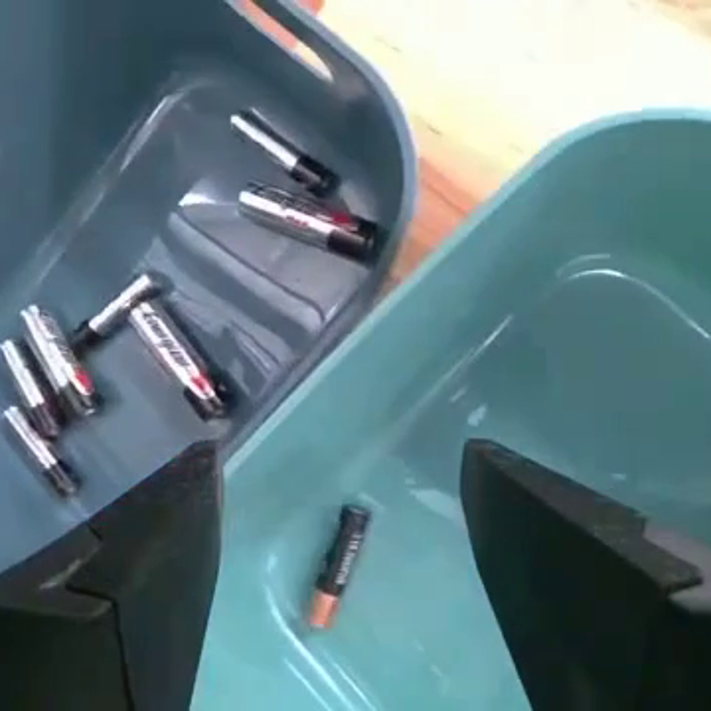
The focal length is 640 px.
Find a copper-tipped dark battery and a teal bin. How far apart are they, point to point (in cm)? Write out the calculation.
Copper-tipped dark battery: pixel (354, 516), depth: about 22.5 cm
Teal bin: pixel (648, 326), depth: about 20.2 cm
Offset in the image plane: about 11.2 cm
Depth offset = 22.5 - 20.2 = 2.3 cm
Distance = sqrt(offset in the image plane^2 + depth offset^2) = sqrt(11.2^2 + 2.3^2) = 11.4 cm
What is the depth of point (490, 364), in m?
0.216
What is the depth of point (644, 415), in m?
0.202
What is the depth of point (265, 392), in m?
0.235
